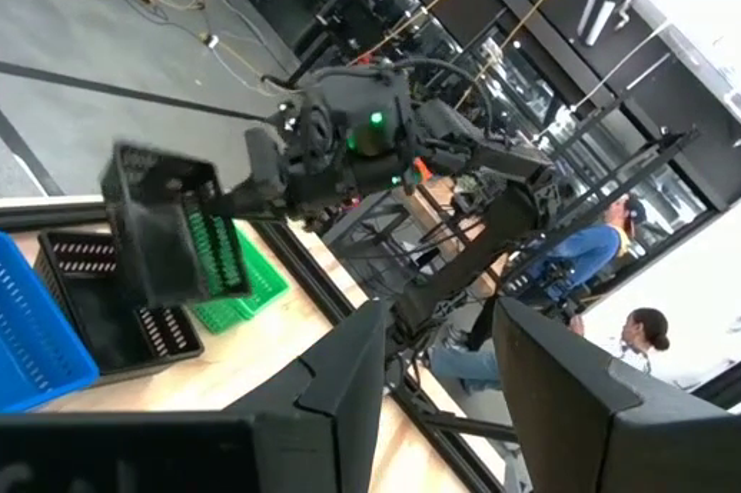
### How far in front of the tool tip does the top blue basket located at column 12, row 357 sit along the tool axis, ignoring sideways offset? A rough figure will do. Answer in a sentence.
The fingertips would draw level with the top blue basket located at column 12, row 357 after a forward move of 0.22 metres.

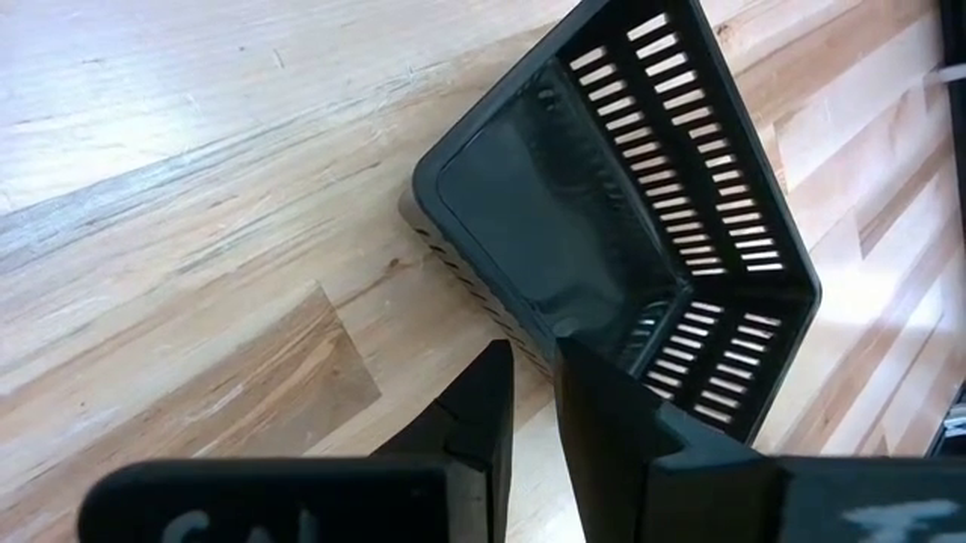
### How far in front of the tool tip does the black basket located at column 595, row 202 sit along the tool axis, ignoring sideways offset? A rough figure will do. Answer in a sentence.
The fingertips would draw level with the black basket located at column 595, row 202 after a forward move of 0.10 metres.

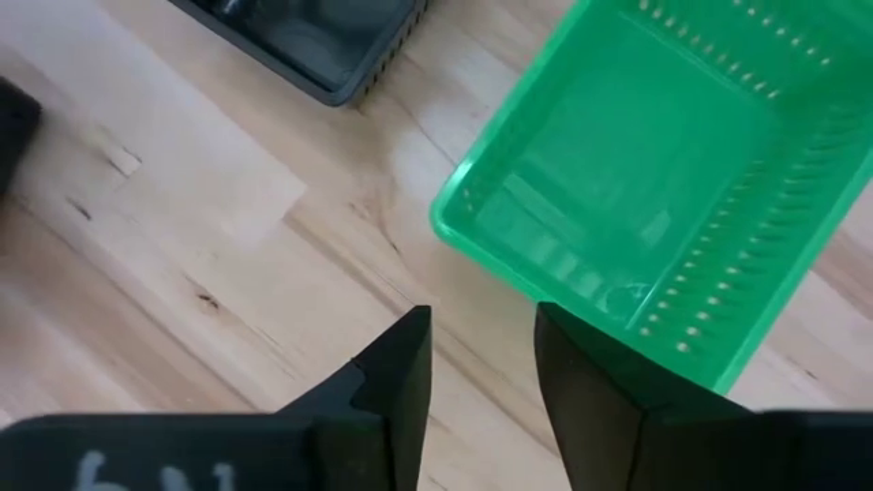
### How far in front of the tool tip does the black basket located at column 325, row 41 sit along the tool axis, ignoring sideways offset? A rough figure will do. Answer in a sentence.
The fingertips would draw level with the black basket located at column 325, row 41 after a forward move of 0.16 metres.

